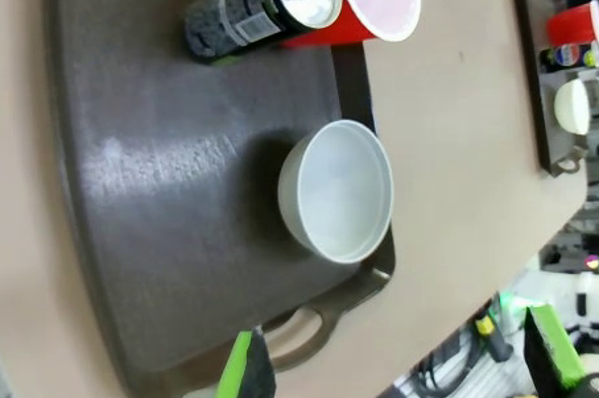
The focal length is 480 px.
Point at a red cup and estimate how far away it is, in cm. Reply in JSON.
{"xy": [579, 25], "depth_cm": 84.6}
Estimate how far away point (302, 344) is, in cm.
38.8
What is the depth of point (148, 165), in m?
0.315
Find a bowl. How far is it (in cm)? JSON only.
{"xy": [337, 183], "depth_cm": 43.1}
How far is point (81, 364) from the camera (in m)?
0.260
